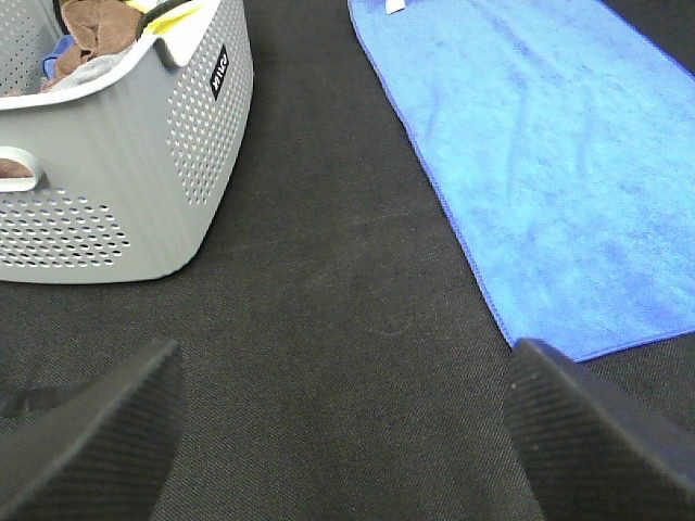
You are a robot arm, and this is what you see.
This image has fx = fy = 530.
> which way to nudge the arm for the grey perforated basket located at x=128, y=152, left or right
left
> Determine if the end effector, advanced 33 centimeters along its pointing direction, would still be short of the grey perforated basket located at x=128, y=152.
no
